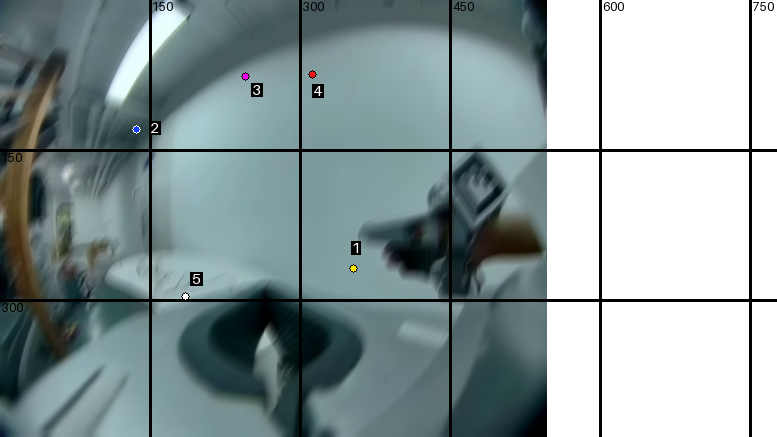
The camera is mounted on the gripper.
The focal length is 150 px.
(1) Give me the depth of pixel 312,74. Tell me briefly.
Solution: Looks like 59.0 cm.
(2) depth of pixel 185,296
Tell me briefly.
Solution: About 51.4 cm.
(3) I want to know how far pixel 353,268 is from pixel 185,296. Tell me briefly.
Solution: About 71.9 cm.
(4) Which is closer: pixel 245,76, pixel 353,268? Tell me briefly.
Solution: Going with pixel 353,268.
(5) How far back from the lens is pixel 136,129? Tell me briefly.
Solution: Roughly 141.4 cm from the viewpoint.
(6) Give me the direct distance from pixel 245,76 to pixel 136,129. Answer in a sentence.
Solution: They're about 186.2 cm apart.
